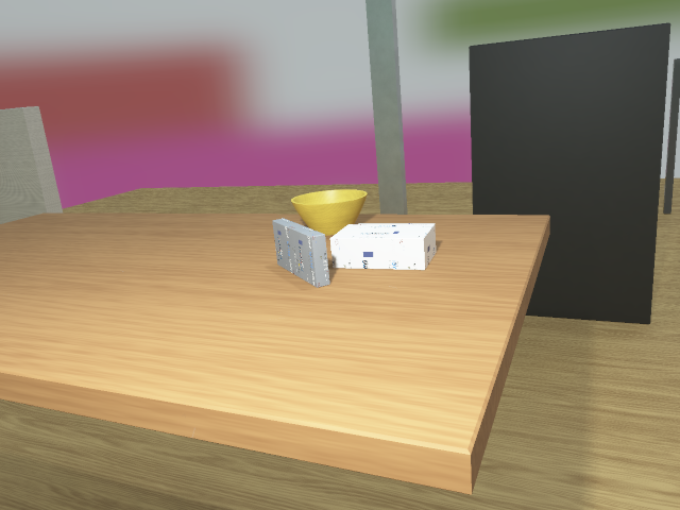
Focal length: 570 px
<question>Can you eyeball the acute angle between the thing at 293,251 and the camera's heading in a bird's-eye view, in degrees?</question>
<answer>26</answer>
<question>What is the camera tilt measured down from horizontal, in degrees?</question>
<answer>16</answer>
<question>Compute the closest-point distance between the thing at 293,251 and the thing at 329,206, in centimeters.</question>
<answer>10.3</answer>
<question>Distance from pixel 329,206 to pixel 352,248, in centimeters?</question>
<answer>14.8</answer>
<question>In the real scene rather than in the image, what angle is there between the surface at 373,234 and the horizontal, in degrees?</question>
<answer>2</answer>
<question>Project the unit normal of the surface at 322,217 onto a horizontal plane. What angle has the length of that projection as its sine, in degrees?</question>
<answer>62</answer>
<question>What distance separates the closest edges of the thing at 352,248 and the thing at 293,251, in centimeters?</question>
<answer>2.9</answer>
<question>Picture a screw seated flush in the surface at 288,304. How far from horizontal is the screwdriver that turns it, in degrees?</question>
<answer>90</answer>
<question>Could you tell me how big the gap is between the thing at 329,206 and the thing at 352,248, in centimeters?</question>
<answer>7.5</answer>
